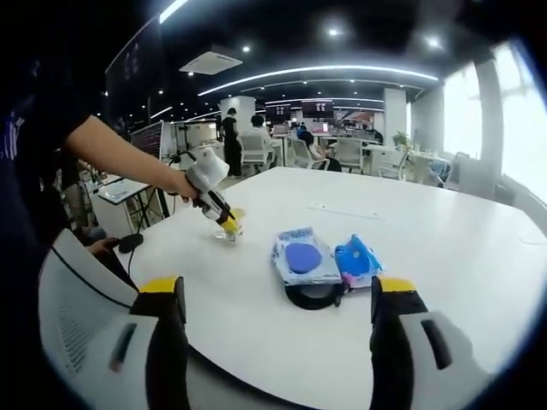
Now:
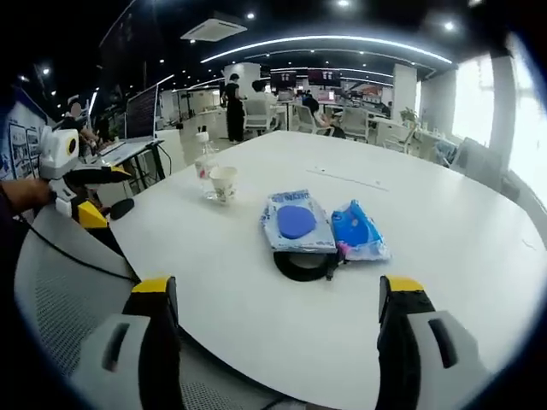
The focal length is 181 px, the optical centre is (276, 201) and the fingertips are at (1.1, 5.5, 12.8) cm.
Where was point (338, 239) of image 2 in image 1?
[342, 270]
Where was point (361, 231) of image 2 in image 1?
[362, 261]
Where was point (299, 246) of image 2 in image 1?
[309, 279]
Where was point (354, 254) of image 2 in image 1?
[358, 283]
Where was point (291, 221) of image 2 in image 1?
[299, 257]
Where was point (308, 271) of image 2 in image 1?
[317, 300]
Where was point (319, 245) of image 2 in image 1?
[326, 277]
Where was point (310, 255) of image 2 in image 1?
[319, 287]
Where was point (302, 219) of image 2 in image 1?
[309, 254]
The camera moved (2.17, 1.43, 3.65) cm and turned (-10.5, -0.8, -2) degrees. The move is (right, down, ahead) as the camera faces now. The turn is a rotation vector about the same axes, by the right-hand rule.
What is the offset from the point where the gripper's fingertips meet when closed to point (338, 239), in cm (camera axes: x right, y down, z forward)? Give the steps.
In image 1: (342, 270)
Lens distortion: small
Without the rotation = (342, 270) rotated by (10.5, 0.8, 2) degrees = (340, 237)
Shift in x = 340 - 338 = 2 px, too small to triangulate
Depth: about 30.8 cm
Right of the camera: about 11.0 cm
Down from the camera: about 7.0 cm
Offset = (right, down, depth) - fingertips = (11.0, 7.0, 30.8) - (1.1, 5.5, 12.8) = (9.9, 1.5, 18.0) cm
Would closing now pinch that exact spot? no
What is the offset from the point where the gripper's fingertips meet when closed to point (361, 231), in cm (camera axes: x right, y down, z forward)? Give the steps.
In image 1: (362, 261)
Lens distortion: too large to triangulate
Depth: about 30.8 cm
Right of the camera: about 15.7 cm
Down from the camera: about 5.6 cm
Offset = (right, down, depth) - fingertips = (15.7, 5.6, 30.8) - (1.1, 5.5, 12.8) = (14.6, 0.1, 18.0) cm
Would closing now pinch that exact spot? no
